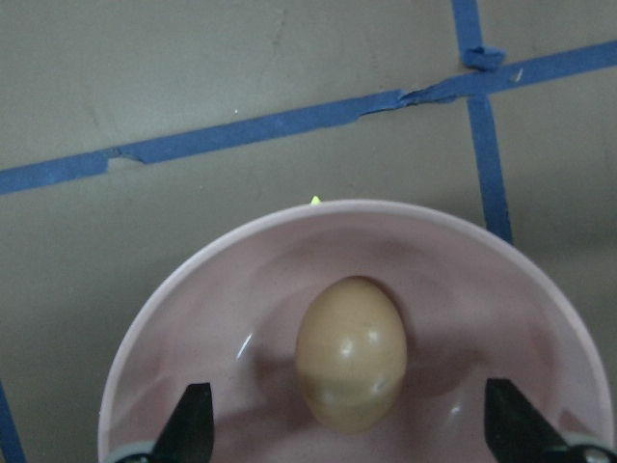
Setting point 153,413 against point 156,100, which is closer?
point 153,413

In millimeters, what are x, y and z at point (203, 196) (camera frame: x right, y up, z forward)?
(-46, 15, 190)

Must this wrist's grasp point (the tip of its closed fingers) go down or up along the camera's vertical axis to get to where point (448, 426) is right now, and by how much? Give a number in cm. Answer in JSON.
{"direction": "down", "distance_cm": 2.1}

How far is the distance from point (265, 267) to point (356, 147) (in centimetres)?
6.3

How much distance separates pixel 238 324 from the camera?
0.181 meters

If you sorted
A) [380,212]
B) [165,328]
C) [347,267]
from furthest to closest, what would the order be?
[347,267]
[165,328]
[380,212]

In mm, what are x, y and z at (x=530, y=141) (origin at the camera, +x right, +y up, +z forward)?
(91, 37, 185)

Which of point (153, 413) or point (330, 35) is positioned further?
point (330, 35)

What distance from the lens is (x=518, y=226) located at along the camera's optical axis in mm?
190

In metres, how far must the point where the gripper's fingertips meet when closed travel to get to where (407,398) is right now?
0.043

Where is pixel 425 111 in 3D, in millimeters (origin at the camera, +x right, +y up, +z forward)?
(47, 49, 185)

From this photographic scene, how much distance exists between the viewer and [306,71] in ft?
0.601

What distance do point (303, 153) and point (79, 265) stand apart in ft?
0.359

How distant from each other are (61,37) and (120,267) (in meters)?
0.099

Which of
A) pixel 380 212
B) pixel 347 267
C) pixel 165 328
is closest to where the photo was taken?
pixel 380 212

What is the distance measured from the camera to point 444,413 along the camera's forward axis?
0.183m

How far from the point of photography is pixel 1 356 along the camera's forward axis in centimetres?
20.2

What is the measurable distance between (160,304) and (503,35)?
0.543ft

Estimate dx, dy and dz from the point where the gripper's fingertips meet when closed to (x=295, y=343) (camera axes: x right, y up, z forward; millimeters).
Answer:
(-19, 11, 28)

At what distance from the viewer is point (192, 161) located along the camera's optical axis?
0.617 ft

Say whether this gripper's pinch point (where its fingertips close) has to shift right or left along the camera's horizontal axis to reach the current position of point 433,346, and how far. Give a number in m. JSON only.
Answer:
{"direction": "right", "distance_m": 0.038}

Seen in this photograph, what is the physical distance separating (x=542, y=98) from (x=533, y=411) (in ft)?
0.410

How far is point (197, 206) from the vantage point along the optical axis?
190mm

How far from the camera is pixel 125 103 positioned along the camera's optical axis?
18.6 cm

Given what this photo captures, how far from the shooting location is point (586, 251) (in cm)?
19.1

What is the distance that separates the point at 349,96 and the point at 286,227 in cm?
8.0
